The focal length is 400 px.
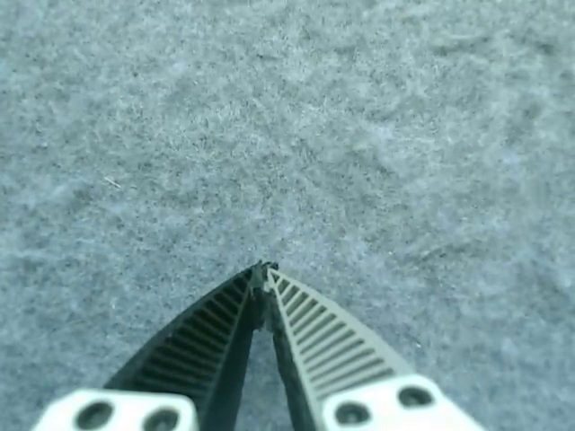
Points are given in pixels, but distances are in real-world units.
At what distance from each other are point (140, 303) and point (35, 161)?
0.06m

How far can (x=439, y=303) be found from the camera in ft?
0.46

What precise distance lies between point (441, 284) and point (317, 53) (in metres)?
0.09

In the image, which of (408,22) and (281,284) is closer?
(281,284)

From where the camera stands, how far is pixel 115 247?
13.7 cm

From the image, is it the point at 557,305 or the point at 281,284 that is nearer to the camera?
the point at 281,284

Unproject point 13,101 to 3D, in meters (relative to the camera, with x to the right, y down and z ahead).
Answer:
(-0.095, -0.039, 0.141)

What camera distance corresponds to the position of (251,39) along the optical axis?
147 millimetres

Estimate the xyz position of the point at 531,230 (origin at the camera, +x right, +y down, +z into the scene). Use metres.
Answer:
(0.086, 0.006, 0.144)

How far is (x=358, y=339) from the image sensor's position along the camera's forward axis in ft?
0.30

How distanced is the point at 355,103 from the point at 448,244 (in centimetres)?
6.0

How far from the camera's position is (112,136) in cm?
14.1

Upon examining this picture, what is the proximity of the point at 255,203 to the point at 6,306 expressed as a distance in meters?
0.09

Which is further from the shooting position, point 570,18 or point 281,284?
point 570,18

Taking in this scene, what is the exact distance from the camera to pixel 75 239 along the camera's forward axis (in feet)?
0.45

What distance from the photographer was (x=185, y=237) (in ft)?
0.46

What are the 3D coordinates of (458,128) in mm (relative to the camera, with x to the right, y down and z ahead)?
(62, -31, 146)

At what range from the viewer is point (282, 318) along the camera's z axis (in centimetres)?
10.3

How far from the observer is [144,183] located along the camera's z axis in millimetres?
140

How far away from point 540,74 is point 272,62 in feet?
0.32

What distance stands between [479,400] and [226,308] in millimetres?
93
